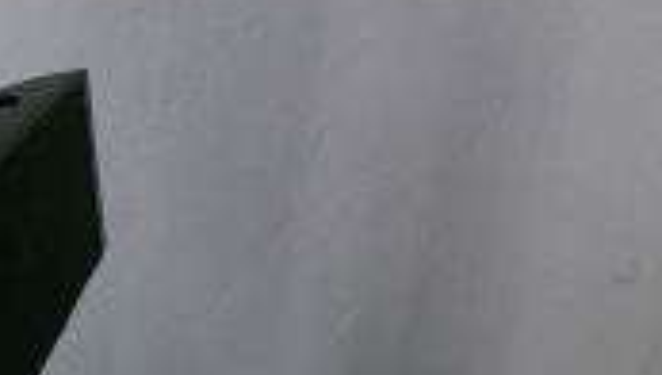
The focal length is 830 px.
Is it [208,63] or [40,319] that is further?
[208,63]

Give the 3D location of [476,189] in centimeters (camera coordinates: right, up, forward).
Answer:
(3.6, 0.0, 20.9)

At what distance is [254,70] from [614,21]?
0.294ft

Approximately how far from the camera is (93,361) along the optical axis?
22.8 cm

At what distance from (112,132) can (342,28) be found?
6.6 centimetres

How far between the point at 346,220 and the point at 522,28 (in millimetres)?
65

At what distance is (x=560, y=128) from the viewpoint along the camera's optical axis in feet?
0.667

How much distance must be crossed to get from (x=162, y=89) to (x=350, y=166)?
5.2 centimetres

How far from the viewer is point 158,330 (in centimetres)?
22.5

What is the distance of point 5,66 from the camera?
0.715ft

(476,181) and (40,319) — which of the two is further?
(476,181)

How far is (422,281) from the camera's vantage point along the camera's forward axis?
214mm

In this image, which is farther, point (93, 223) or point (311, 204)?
point (311, 204)

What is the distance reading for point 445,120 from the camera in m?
0.206

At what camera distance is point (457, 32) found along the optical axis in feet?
0.664

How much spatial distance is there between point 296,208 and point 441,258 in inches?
1.53

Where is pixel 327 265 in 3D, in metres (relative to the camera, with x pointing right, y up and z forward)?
(-0.001, -0.020, 0.216)

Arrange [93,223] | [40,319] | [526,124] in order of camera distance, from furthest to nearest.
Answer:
[526,124]
[93,223]
[40,319]

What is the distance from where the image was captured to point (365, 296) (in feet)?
0.711

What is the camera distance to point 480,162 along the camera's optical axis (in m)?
0.207

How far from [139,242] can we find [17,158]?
5.43 inches

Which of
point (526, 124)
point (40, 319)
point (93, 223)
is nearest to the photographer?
point (40, 319)

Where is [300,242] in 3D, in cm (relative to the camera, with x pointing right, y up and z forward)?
(-0.8, -1.4, 21.6)
